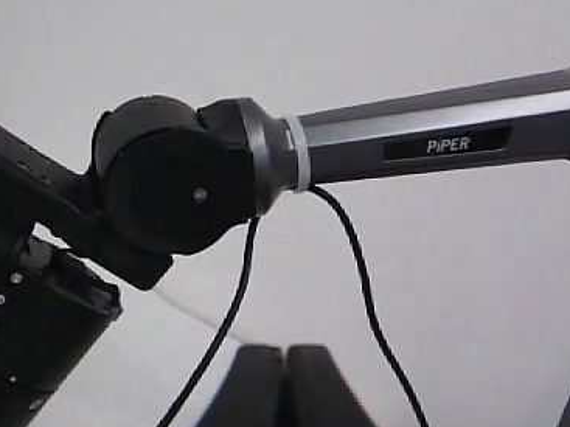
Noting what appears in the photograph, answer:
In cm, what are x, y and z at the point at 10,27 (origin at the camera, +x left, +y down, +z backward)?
(28.4, -19.3, -78.4)

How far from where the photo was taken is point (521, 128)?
1.209 ft

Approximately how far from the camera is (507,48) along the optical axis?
0.668m

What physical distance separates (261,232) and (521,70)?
0.294 meters

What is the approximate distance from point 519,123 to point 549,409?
48.0cm

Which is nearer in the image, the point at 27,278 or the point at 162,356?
the point at 27,278

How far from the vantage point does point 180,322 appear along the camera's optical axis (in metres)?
0.829

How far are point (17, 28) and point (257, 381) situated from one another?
0.763 meters

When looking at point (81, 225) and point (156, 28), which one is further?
point (156, 28)

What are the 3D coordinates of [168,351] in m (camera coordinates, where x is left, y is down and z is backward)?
(0.114, 0.135, -0.752)

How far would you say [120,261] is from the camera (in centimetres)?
33.3

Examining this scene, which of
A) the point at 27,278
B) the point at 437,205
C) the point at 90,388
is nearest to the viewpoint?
the point at 27,278

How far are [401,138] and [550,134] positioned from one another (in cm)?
7.5

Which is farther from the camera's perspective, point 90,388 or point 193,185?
point 90,388

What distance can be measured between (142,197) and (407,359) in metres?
0.522

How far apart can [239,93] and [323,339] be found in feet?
0.885

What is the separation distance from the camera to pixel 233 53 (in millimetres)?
730

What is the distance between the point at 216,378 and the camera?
2.467 feet

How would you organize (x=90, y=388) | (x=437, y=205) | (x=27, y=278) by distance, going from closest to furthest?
(x=27, y=278) → (x=90, y=388) → (x=437, y=205)

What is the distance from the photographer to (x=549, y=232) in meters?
0.711

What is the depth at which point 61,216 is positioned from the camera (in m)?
0.307

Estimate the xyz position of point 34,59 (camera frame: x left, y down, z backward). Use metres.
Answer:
(0.260, -0.160, -0.788)

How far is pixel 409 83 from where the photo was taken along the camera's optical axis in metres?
0.698
